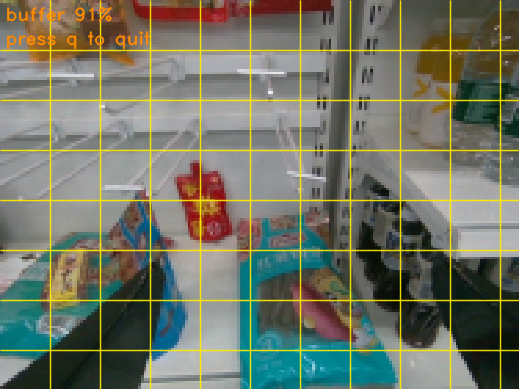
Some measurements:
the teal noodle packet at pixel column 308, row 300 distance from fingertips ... 43.3 centimetres
